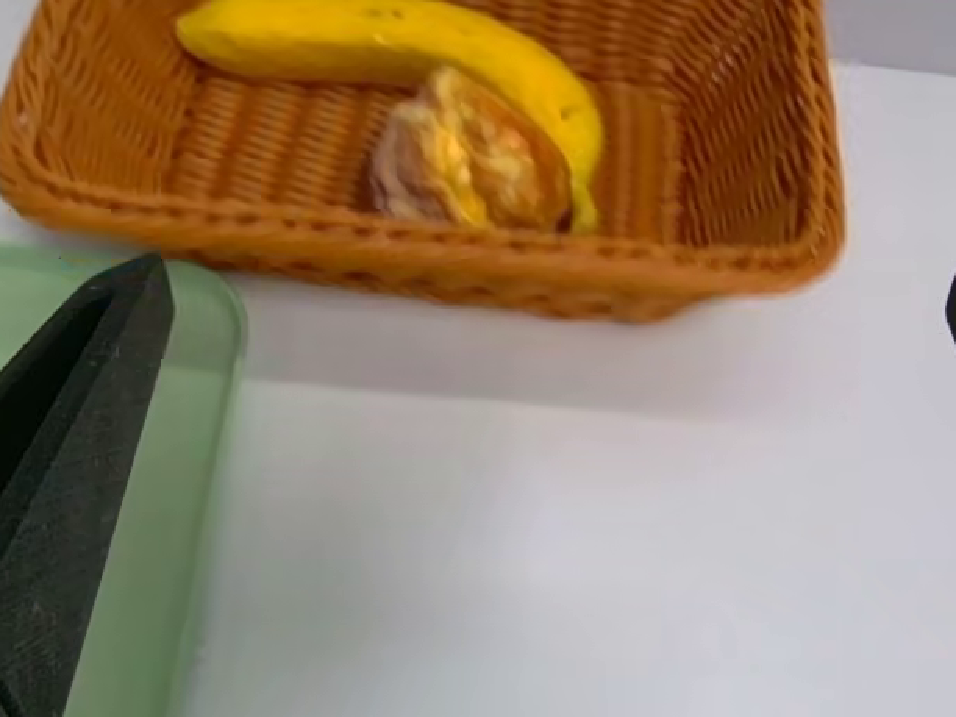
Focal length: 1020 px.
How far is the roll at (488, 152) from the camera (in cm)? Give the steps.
Real size ~ 6.8 cm
Endpoints: (380, 135), (559, 163)
Size in the image = sqrt((559 - 380)**2 + (163 - 135)**2) = 181 px
Depth = focal length * real size / size in the image = 1020 * 6.8 / 181 = 38.3 cm
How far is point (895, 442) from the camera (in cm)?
41.2
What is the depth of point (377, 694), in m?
0.35
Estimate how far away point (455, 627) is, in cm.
36.0
